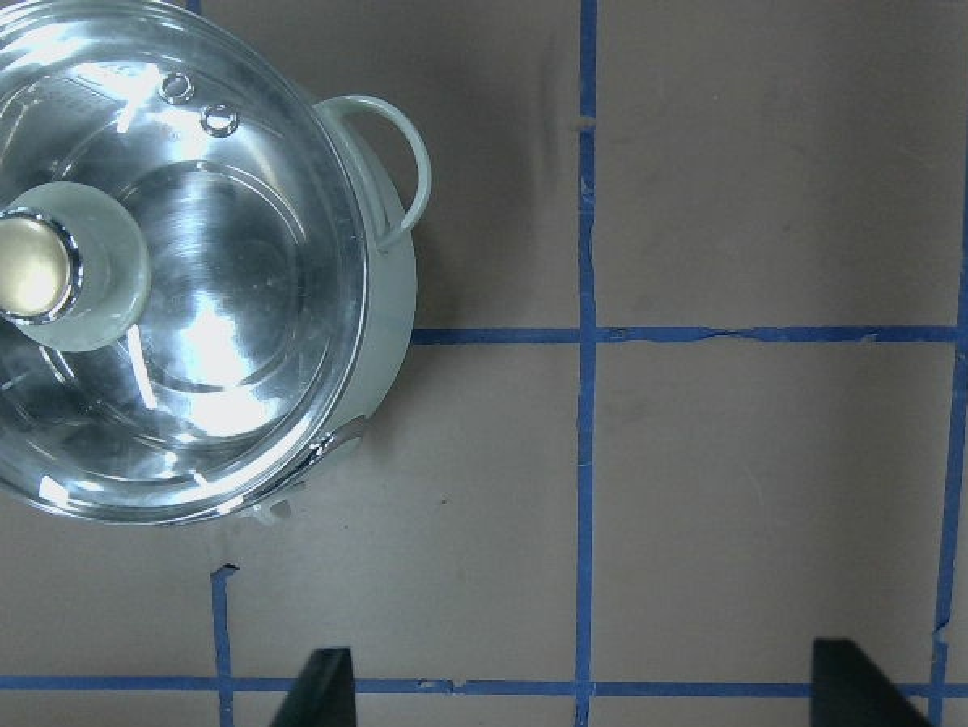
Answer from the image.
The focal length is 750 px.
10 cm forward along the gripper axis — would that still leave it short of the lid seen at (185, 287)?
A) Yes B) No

A

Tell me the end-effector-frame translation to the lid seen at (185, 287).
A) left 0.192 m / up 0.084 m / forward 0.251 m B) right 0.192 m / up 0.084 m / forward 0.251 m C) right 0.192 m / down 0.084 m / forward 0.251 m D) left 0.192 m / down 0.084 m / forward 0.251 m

A

